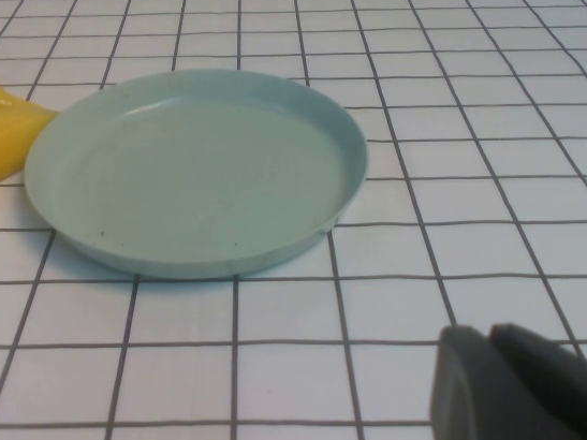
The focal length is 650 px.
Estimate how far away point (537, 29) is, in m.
0.533
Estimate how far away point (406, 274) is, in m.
0.326
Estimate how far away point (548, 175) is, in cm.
38.5
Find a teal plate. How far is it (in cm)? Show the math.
Position in the image: (194, 174)
Edges: (25, 174), (364, 174)
Size in pixels = 364 - 25 = 339 px
True size ≈ 19.0 cm
Depth = focal length × true size / size in pixels = 650 × 19.0 / 339 = 36.4 cm
